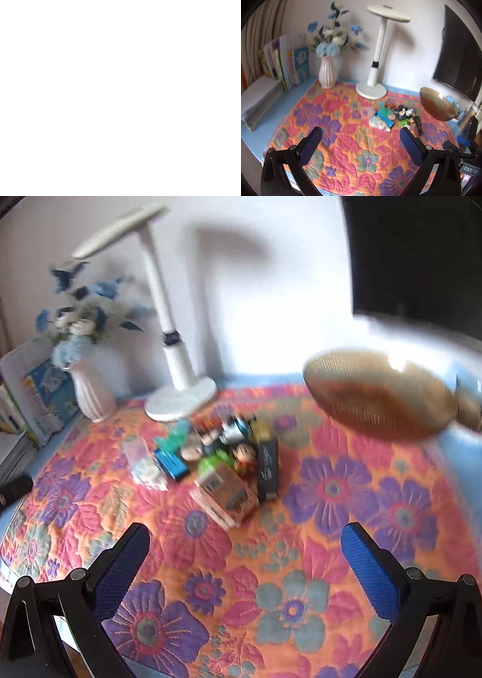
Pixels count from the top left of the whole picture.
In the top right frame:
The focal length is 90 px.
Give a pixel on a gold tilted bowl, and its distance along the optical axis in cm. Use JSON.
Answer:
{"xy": [437, 104], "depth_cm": 44.4}

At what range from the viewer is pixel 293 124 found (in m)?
0.24

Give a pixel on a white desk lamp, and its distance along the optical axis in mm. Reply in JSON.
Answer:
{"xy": [373, 89], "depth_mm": 463}

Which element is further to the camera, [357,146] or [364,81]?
[364,81]

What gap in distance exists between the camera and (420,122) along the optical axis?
11.91 inches

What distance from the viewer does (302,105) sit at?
12.38 inches

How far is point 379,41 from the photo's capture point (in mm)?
344

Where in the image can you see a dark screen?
(459, 57)

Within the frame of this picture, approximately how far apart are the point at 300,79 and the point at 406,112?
57.8 centimetres

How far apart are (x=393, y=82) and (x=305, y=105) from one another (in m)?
0.51

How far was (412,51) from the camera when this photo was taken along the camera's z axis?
0.42m

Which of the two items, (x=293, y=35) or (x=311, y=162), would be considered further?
(x=293, y=35)

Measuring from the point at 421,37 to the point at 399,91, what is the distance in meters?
0.37

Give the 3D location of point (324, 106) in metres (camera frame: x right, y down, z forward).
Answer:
(-0.135, 0.021, 0.333)

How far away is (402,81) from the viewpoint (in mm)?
545

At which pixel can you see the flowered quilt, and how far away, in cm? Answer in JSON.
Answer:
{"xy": [346, 143], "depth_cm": 23.6}

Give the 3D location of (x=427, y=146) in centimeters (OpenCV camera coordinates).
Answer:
(6.3, 4.3, 6.2)

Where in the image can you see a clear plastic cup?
(367, 112)

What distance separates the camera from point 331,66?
0.39m

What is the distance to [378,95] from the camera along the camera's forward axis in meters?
0.43

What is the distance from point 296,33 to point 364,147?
627 millimetres

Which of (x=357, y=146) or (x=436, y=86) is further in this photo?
(x=436, y=86)
